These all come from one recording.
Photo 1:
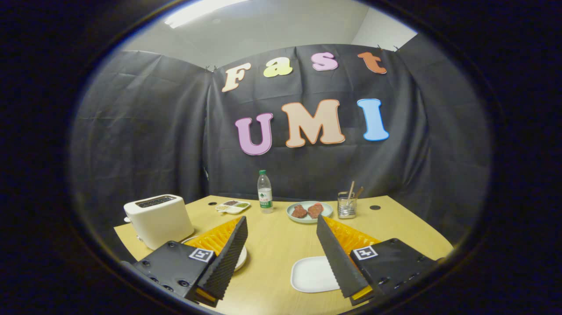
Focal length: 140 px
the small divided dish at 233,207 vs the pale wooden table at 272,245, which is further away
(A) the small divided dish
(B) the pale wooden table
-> (A) the small divided dish
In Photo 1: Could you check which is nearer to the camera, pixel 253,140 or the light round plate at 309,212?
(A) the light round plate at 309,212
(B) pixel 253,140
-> (A) the light round plate at 309,212
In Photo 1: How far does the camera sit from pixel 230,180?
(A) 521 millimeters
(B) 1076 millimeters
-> (B) 1076 millimeters
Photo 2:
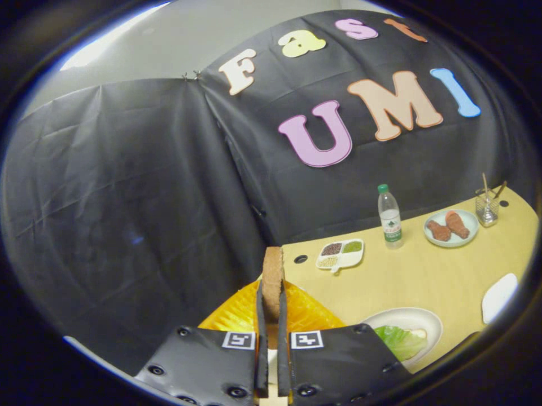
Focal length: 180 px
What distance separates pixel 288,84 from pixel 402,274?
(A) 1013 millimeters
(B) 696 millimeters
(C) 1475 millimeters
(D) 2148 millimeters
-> (A) 1013 millimeters
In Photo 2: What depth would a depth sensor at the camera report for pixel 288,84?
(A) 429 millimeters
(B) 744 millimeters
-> (B) 744 millimeters
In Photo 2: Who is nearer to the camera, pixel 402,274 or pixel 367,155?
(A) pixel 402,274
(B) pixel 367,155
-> (A) pixel 402,274
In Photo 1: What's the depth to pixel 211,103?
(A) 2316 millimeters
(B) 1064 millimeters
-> (B) 1064 millimeters
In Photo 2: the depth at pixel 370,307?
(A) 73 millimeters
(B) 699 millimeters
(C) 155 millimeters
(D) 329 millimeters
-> (D) 329 millimeters
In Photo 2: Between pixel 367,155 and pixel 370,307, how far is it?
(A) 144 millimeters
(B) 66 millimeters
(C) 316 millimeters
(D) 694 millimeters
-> (D) 694 millimeters
